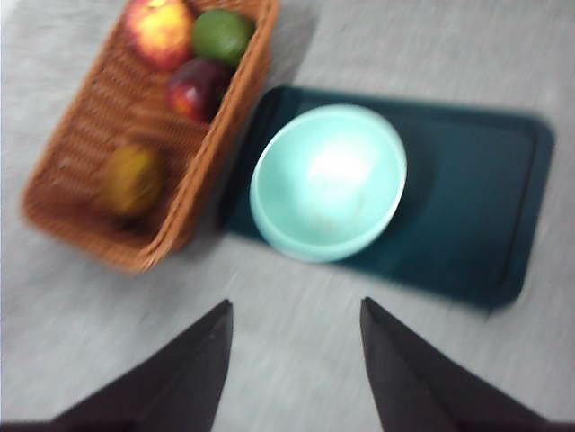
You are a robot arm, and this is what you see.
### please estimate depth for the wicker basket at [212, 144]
It's roughly 35.9 cm from the lens.

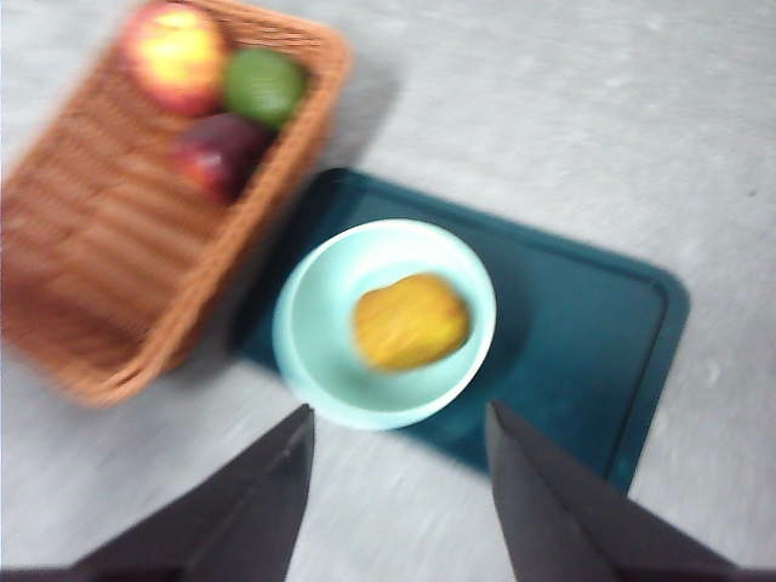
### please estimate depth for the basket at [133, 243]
It's roughly 41.1 cm from the lens.

